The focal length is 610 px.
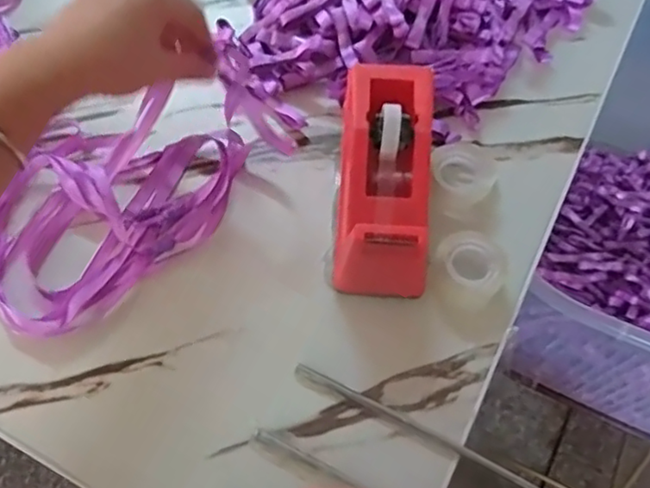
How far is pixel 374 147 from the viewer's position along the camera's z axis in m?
0.412

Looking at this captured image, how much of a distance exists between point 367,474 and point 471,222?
7.65 inches

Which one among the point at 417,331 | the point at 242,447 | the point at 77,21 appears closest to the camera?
the point at 77,21

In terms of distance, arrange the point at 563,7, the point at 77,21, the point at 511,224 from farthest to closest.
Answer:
the point at 563,7 → the point at 511,224 → the point at 77,21

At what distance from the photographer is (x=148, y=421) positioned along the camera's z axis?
1.253 ft

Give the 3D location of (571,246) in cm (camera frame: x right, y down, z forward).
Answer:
(32.7, 0.6, 86.6)

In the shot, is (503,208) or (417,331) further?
(503,208)

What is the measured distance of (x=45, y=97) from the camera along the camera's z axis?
12.26 inches

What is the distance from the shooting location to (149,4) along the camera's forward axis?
1.151 ft

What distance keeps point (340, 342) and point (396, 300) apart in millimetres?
48

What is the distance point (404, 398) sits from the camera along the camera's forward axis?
0.396 meters

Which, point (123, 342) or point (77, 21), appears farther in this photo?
point (123, 342)

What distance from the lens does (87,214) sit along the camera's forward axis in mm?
446

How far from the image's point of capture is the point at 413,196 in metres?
0.410

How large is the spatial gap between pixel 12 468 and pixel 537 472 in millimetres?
933

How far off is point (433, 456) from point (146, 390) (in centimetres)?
18.7

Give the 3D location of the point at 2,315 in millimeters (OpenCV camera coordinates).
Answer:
(-223, 49, 402)

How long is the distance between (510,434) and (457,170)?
803mm

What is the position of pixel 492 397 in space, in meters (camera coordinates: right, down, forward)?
(0.307, 0.289, 1.162)

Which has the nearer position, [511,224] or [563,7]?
[511,224]

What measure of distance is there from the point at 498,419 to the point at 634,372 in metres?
0.367

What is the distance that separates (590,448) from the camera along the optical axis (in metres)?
1.124

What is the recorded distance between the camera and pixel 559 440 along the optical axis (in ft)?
3.714
